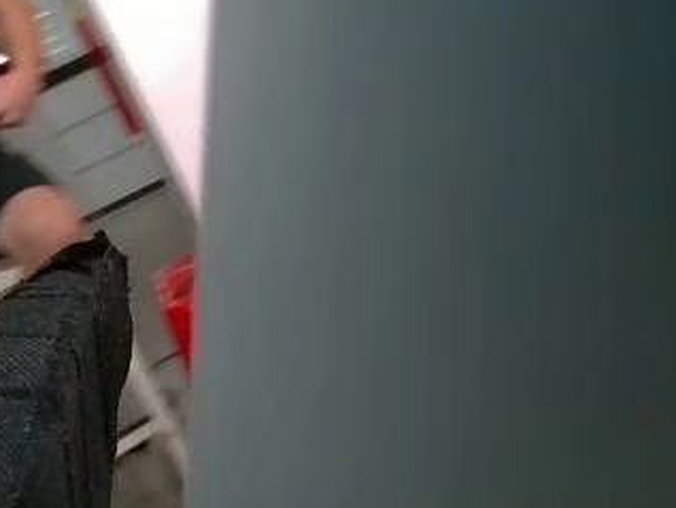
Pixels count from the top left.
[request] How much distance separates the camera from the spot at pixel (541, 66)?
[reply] 4.9 cm.
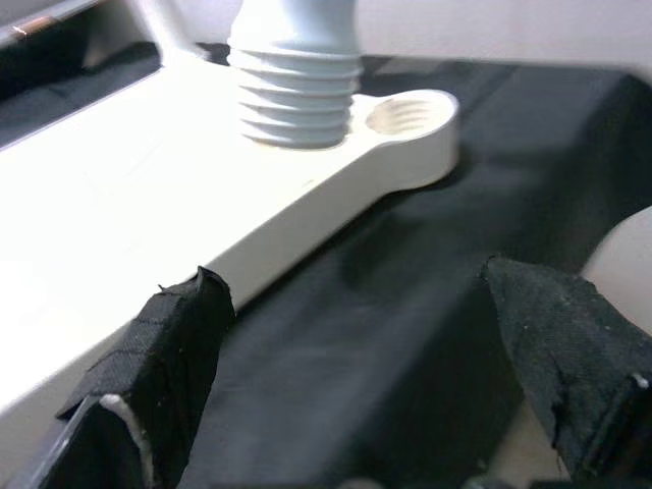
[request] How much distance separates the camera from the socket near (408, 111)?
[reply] 27.0 cm.
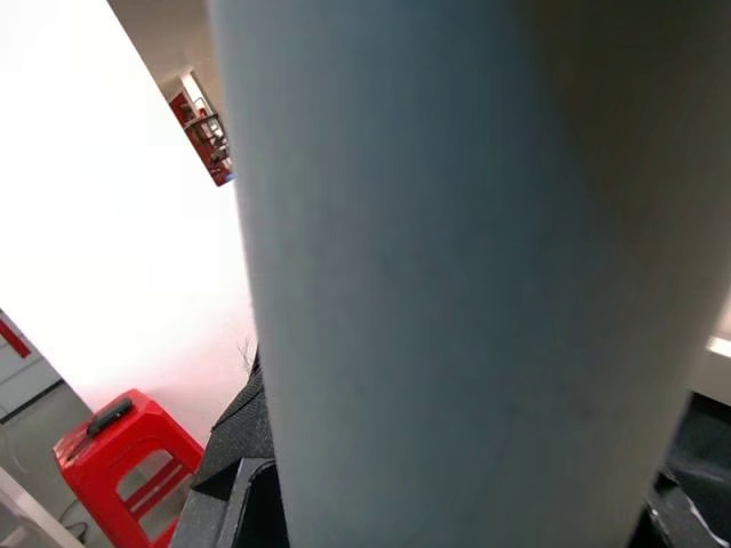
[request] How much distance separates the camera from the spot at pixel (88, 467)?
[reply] 102.4 cm.
